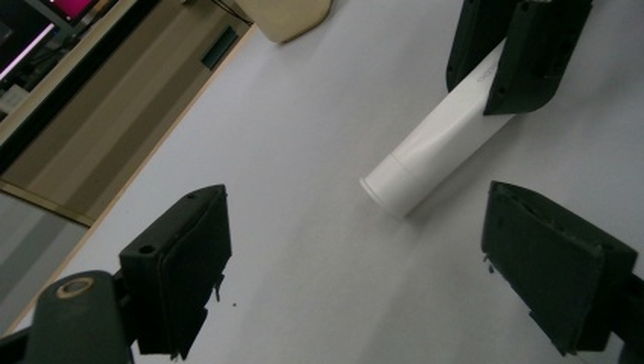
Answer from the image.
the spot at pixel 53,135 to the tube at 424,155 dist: 143.8 cm
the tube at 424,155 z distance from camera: 13.4 cm
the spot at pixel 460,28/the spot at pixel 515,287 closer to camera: the spot at pixel 515,287
